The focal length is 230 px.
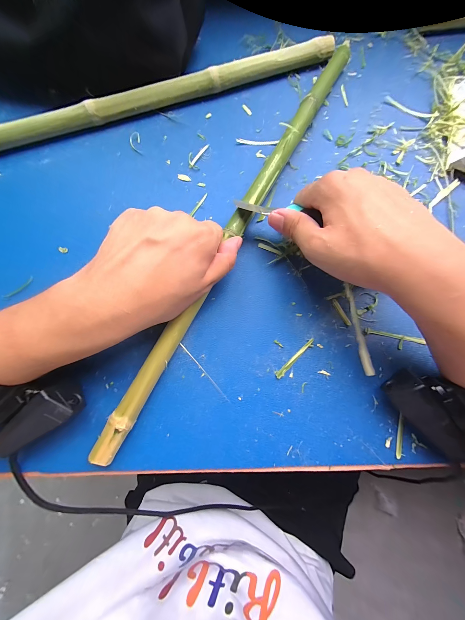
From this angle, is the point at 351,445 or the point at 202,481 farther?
the point at 202,481

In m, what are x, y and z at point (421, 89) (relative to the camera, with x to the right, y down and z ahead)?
(0.236, -0.276, 0.282)

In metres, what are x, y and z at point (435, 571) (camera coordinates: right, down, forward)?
(0.738, 0.953, 0.822)

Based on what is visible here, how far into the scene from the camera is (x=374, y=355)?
8.86 inches

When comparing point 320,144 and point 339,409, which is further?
point 320,144

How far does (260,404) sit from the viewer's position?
21.6 cm

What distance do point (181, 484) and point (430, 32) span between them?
0.809 metres

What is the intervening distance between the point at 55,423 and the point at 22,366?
5.5 cm

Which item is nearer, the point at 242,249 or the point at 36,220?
the point at 242,249

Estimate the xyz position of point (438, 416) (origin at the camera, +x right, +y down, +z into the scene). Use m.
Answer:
(0.165, 0.085, 0.180)

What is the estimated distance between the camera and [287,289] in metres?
0.237

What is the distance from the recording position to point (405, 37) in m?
0.299

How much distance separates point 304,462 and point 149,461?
0.466ft

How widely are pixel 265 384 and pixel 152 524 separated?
0.735ft

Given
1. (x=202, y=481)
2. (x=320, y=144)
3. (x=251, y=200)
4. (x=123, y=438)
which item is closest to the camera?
(x=123, y=438)

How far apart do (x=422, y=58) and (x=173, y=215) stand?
1.311 ft

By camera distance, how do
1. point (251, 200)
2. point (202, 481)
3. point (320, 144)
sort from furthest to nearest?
point (202, 481) → point (320, 144) → point (251, 200)

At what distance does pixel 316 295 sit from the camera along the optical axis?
234 millimetres

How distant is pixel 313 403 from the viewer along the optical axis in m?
0.216

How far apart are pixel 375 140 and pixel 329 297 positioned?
8.17 inches

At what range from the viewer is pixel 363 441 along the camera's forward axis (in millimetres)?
210

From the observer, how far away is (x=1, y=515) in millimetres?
908

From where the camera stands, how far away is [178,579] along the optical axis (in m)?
0.213
